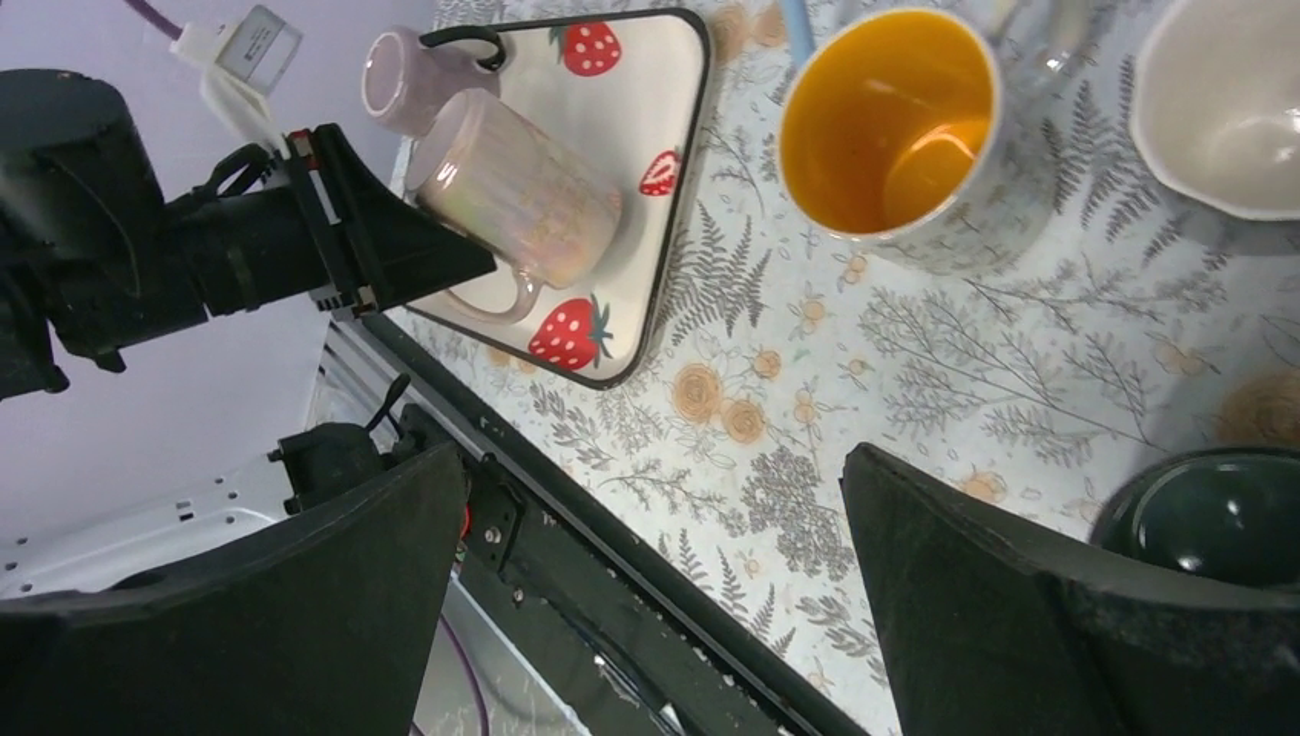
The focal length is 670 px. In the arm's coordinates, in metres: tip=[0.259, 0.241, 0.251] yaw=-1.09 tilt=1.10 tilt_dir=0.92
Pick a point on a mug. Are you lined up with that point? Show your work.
Mug: pixel (498, 180)
Going straight down, the gripper lands at: (968, 432)
Gap right in the image ≈ -0.218 m
Gap up in the image ≈ 0.147 m
Image right, in the arm's axes = (cos(yaw), sin(yaw)) = (cos(-1.09), sin(-1.09)) = (0.462, -0.887)
Image up, in the arm's axes = (-sin(yaw), cos(yaw)) = (0.887, 0.462)
Move = gap right · image right + gap up · image up = -0.218 · (0.462, -0.887) + 0.147 · (0.887, 0.462) = (0.030, 0.261) m
Goal = tip + move = (0.259, 0.241) + (0.030, 0.261) = (0.289, 0.502) m
Distance to move = √(0.030² + 0.261²) = 0.263 m
Lined up (within 0.02 m)? 0.263 ≥ 0.02, so no
